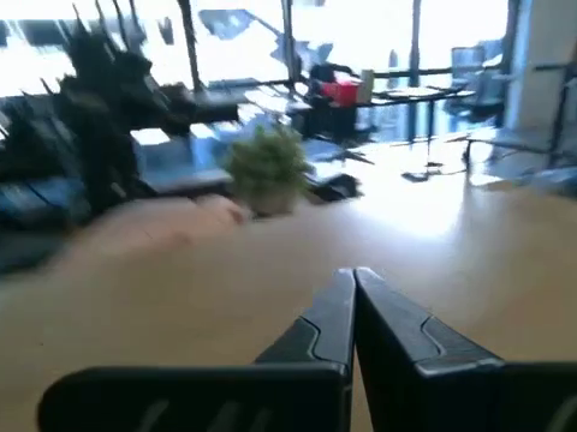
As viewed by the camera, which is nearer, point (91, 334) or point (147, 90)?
point (91, 334)

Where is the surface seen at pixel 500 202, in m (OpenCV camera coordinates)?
(0.155, -0.010, 0.273)

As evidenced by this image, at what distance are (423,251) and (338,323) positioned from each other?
0.159 meters

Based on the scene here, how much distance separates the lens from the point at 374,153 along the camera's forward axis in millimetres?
3728

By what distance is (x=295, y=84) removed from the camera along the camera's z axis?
3.476 m

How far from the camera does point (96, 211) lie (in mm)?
707

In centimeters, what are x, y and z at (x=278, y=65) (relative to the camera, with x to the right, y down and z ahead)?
(-8.1, -130.3, 338.1)

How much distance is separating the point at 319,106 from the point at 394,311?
258.3 centimetres

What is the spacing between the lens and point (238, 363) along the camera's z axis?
14.8 cm

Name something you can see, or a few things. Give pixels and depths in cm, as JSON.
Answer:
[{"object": "plant", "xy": [265, 168], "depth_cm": 60.5}]

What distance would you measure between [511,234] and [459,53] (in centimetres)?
405.1

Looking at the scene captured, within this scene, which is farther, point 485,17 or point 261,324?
point 485,17

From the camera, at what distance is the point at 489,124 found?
3646mm

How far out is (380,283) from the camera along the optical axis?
0.092m

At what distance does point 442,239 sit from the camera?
22.7 cm

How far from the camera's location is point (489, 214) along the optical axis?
25.5cm

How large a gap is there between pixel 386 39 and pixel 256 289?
3829mm

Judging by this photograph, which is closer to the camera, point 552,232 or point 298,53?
point 552,232
